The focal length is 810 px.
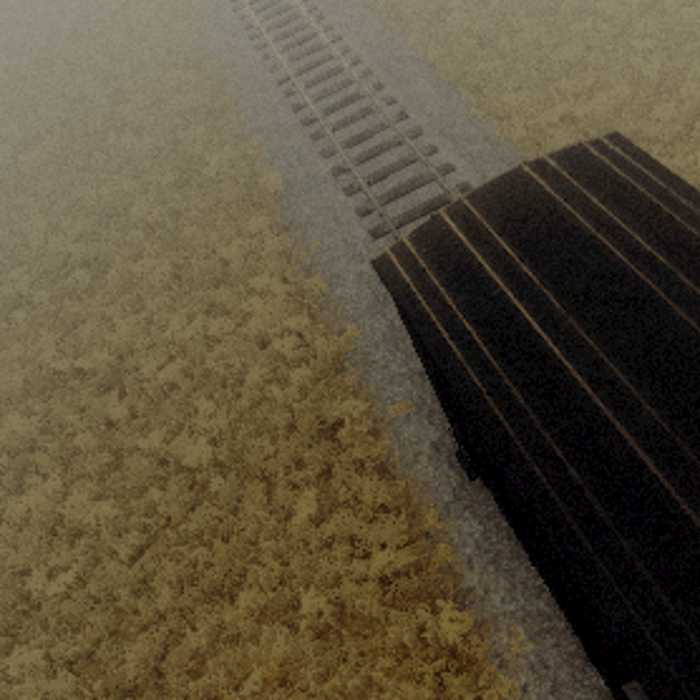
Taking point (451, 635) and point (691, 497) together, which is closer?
point (691, 497)

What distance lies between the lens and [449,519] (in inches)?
504

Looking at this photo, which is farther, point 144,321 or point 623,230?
point 144,321

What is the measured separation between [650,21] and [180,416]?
49.7 feet

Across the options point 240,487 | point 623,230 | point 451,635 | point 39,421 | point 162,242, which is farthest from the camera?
point 162,242

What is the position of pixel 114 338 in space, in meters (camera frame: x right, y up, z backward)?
(-5.35, 0.33, -19.11)

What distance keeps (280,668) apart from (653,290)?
8.55 meters

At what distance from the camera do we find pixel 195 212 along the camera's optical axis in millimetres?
21590

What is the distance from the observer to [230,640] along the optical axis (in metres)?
13.5

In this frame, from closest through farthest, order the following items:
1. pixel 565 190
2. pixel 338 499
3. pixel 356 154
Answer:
pixel 565 190 < pixel 338 499 < pixel 356 154

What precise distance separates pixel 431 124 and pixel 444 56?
3947mm

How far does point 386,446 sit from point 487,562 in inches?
121

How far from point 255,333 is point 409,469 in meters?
5.51

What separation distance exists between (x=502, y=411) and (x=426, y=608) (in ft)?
17.9

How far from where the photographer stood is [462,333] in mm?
8267

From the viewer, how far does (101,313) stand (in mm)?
20373

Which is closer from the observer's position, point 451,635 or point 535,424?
point 535,424

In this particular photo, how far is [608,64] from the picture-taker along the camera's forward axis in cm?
1989

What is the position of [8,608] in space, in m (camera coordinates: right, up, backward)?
(-5.94, -4.48, -15.15)

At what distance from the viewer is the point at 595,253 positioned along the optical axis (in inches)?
318

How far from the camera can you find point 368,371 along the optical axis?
608 inches

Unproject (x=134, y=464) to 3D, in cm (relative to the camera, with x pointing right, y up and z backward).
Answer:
(-405, -213, -1603)

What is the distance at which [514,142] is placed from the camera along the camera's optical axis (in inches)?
739
